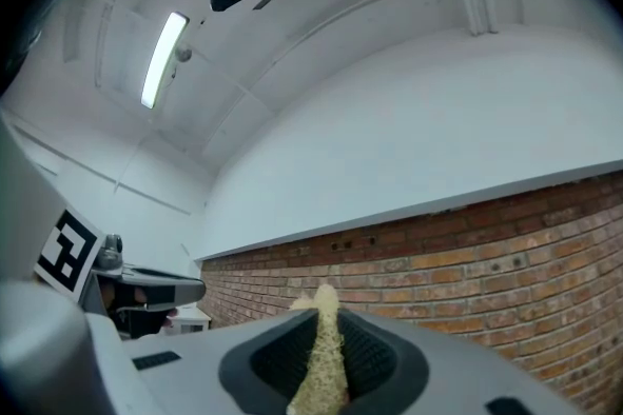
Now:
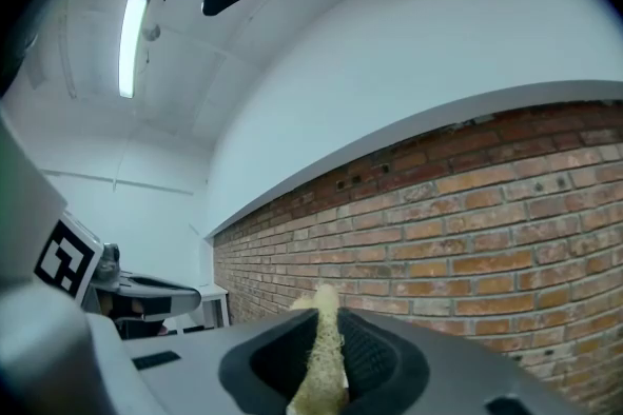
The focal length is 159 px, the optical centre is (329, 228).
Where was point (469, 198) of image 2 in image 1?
[435, 274]
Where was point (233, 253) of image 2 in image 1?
[223, 283]
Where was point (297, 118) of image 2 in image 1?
[304, 181]
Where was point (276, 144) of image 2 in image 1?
[282, 199]
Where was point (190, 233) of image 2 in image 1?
[181, 252]
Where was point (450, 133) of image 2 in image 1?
[428, 218]
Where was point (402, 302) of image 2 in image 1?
hidden
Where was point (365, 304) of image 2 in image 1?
hidden
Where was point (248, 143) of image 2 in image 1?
[254, 186]
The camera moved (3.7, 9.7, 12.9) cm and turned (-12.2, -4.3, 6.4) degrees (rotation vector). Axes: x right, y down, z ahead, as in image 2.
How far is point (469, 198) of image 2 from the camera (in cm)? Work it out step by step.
In image 1: (435, 274)
Lens distortion: too large to triangulate
Estimated depth ~ 35.1 cm
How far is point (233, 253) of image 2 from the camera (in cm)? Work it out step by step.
In image 1: (223, 283)
Lens distortion: too large to triangulate
Estimated depth ~ 138.1 cm
